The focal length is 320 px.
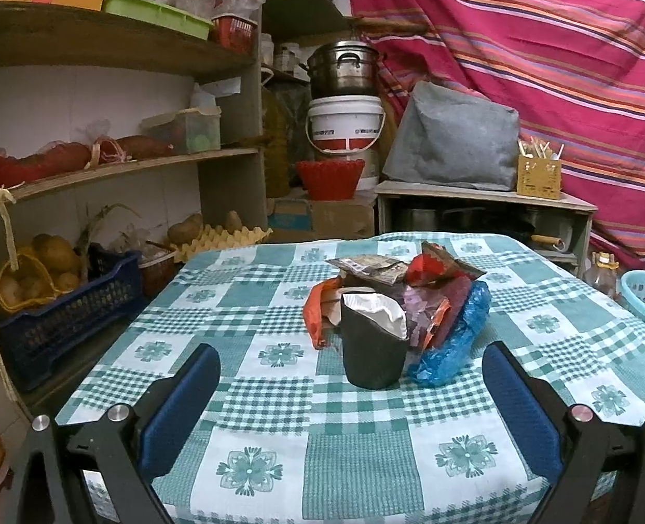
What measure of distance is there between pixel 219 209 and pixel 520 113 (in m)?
1.226

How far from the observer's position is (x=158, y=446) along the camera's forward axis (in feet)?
0.212

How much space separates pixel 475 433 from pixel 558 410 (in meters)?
0.180

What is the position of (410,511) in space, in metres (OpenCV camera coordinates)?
(0.052, 0.162, 0.154)

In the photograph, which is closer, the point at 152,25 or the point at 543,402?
the point at 543,402

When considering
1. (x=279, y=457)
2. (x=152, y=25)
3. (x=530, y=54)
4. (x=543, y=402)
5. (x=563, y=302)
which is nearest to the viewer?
(x=543, y=402)

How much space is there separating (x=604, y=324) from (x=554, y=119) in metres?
1.114

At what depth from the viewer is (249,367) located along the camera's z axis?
0.312 m

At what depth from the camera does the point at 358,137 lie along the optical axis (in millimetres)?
1124

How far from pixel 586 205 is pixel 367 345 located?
976 mm

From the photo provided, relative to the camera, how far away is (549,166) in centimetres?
80.0

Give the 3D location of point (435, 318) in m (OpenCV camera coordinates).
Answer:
(0.105, 0.054, 0.284)

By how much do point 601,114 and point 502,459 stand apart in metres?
1.491

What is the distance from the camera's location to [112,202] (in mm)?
710

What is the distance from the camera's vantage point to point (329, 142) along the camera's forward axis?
3.761 ft

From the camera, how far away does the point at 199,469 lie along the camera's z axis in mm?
189

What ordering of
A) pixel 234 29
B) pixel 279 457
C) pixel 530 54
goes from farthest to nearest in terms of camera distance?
pixel 530 54
pixel 234 29
pixel 279 457

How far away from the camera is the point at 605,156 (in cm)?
91.5

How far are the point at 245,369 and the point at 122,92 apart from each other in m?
0.811

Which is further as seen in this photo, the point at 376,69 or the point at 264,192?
the point at 376,69

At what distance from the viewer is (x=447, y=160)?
992mm

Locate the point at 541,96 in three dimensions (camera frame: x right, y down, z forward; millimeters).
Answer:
(883, -685, 955)

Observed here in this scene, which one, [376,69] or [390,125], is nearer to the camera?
[376,69]
